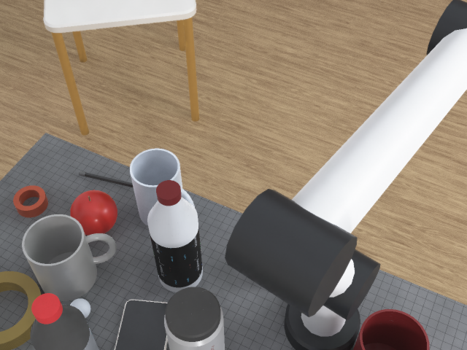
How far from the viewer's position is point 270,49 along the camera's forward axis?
236.6cm

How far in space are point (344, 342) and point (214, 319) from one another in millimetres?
203

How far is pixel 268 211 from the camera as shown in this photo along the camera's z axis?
19.70 inches

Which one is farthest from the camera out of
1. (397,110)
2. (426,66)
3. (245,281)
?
(245,281)

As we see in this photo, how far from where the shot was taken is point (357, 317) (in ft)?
2.694

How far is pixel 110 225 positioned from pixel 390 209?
1176mm

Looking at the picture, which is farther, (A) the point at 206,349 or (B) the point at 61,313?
(A) the point at 206,349

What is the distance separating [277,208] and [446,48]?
0.319 meters

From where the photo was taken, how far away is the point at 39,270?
817mm

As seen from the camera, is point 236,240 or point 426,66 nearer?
point 236,240

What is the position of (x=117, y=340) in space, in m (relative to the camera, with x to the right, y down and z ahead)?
(-0.156, 0.223, 0.832)

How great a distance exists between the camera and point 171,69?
2299 millimetres

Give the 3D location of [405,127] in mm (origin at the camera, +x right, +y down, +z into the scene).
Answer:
(166, -45, 594)

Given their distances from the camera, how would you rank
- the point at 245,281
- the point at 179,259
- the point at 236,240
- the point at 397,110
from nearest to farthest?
the point at 236,240, the point at 397,110, the point at 179,259, the point at 245,281

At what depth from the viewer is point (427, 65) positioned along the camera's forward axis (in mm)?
664

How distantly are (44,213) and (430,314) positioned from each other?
60.1cm

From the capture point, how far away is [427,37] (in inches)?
94.74

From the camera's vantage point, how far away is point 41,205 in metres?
0.963

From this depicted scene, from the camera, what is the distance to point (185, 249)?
2.629 ft

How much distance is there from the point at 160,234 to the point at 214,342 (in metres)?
0.153

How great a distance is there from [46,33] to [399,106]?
210.0 centimetres

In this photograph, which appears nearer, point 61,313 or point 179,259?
point 61,313

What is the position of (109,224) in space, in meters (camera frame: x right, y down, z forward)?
(-0.186, 0.075, 0.918)
